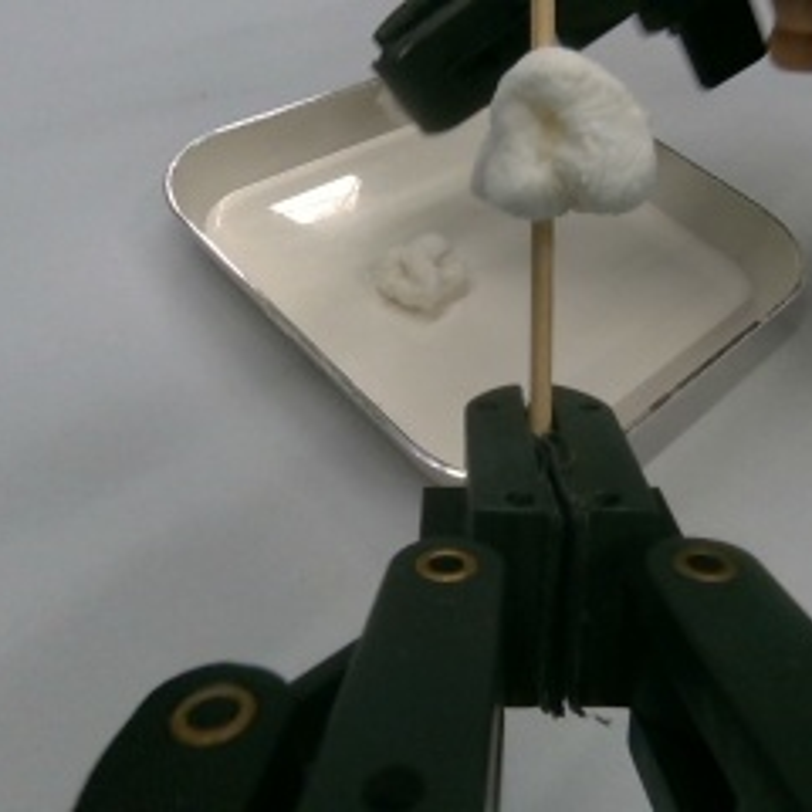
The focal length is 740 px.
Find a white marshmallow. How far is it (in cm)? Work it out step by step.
Pixel: (570, 147)
Endpoints: (491, 120), (654, 163)
Apparent size = sqrt((654 - 491)**2 + (163 - 120)**2) = 169 px
Physical size ~ 2.1 cm
Distance from the camera = focal length * physical size / apparent size = 740 * 2.1 / 169 = 9.2 cm
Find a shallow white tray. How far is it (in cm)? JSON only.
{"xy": [316, 184], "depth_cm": 23.6}
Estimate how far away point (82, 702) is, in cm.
13.6
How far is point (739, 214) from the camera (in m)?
0.238
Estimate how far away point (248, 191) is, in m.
0.229
